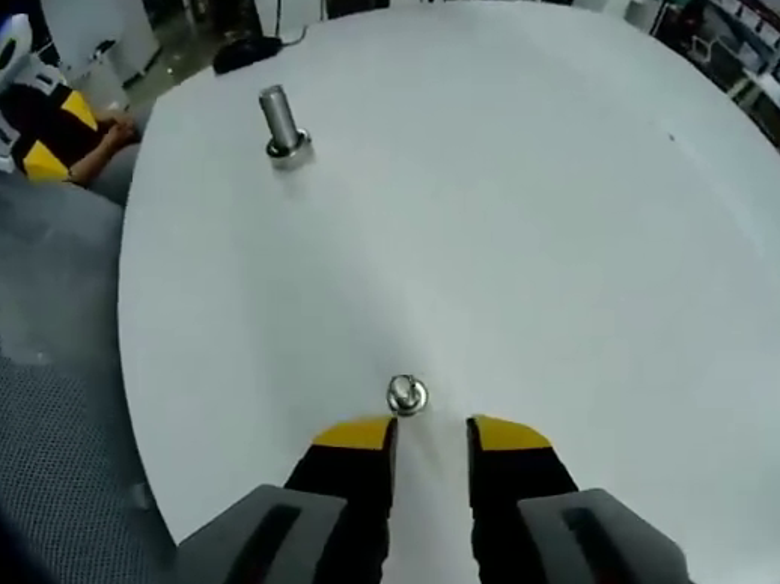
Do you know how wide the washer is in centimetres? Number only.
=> 2.2
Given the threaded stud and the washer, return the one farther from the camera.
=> threaded stud
